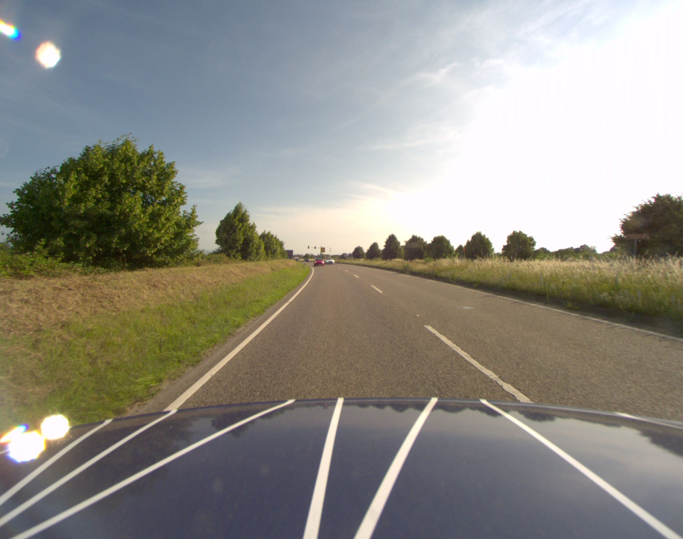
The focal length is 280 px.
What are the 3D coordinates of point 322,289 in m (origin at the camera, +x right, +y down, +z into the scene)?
(-1.00, 1.04, 14.39)

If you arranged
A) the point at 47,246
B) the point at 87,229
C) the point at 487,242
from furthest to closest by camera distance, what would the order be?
the point at 487,242 → the point at 87,229 → the point at 47,246

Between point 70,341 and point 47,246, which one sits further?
point 47,246

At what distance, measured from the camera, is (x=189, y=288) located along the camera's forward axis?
8247mm

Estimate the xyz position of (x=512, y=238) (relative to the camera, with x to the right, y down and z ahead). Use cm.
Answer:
(2408, -446, 3906)

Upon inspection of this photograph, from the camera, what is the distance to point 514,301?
30.5ft

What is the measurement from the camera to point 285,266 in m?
26.9

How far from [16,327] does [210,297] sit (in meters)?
4.78

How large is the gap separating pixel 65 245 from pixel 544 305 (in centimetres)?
1474

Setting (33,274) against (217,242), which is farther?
(217,242)

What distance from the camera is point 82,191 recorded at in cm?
886

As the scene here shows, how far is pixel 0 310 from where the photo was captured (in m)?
3.84

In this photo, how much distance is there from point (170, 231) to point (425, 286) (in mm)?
11912

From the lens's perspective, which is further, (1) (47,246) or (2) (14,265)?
(1) (47,246)

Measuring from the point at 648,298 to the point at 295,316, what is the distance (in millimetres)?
8601

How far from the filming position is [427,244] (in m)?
67.3

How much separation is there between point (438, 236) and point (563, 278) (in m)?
58.3

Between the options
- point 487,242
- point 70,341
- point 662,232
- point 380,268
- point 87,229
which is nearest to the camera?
point 70,341

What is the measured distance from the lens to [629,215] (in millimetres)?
24081

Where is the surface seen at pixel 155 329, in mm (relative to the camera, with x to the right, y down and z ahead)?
(-3581, 1155, 5383)

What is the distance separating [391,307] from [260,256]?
19.8 meters

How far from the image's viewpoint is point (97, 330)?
4.51 meters

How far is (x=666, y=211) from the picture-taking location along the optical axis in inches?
851
